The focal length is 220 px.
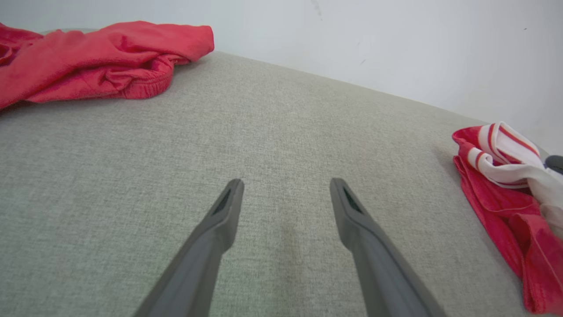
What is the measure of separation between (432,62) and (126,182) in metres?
0.73

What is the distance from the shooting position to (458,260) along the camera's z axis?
0.518 feet

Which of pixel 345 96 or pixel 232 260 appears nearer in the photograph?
pixel 232 260

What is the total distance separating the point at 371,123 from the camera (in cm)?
26.3

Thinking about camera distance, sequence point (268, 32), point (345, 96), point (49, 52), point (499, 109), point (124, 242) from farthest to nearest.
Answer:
point (499, 109) > point (268, 32) > point (345, 96) > point (49, 52) > point (124, 242)

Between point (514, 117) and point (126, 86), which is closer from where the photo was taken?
point (126, 86)

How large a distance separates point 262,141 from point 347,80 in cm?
50.6

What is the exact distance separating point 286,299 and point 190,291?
0.08 m

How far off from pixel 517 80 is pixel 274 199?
90.6cm

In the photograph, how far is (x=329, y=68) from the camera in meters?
0.59

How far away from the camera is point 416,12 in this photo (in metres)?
0.50

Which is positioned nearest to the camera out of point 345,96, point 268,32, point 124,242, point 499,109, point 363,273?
point 363,273

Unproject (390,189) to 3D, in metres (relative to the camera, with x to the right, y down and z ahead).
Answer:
(0.094, 0.033, 0.187)

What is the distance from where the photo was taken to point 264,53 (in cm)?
55.3

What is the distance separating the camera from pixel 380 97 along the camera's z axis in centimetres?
35.2

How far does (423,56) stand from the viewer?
57.4 cm

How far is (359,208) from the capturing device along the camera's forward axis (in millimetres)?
82

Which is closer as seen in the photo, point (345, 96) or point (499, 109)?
point (345, 96)

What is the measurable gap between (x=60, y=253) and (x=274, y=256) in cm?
11.0

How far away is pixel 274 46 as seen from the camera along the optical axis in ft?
1.79

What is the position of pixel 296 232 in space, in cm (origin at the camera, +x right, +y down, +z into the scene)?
(0.9, 5.3, 14.0)

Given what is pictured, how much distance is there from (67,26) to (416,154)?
2.480ft

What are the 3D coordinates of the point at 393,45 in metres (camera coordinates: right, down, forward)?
(0.288, -0.273, 0.552)
